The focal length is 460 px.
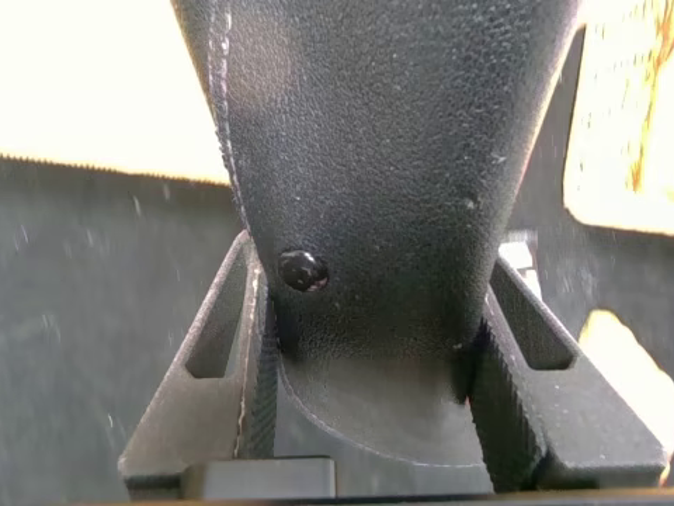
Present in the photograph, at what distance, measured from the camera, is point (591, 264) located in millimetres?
359

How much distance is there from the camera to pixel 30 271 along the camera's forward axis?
23.7 centimetres

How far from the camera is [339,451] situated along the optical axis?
300 millimetres

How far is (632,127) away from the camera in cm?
30.1

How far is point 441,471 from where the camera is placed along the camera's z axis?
1.074ft

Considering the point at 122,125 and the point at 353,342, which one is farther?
the point at 122,125

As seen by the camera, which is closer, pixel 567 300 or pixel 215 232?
pixel 215 232

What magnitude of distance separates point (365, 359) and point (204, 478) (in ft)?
0.134

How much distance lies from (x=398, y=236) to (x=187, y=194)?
0.215m

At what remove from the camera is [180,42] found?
0.807 feet

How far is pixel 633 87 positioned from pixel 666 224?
118mm

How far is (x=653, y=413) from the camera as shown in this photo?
335 mm

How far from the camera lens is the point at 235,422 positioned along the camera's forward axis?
0.231 feet

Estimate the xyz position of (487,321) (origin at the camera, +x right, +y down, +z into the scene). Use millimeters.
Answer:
(29, 13, 90)

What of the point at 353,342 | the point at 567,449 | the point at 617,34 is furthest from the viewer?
the point at 617,34

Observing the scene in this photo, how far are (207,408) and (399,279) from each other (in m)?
0.038

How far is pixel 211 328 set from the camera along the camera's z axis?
0.087 metres

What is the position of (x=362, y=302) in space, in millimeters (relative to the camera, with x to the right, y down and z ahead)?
(5, 9, 82)

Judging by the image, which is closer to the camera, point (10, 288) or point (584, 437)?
point (584, 437)

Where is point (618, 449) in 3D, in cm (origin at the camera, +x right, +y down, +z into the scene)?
(4.0, 2.8, 6.5)

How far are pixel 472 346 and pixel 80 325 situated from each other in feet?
0.757

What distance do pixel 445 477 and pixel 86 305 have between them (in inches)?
10.53

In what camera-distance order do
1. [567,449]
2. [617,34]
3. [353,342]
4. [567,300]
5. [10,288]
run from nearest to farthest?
1. [567,449]
2. [353,342]
3. [10,288]
4. [617,34]
5. [567,300]
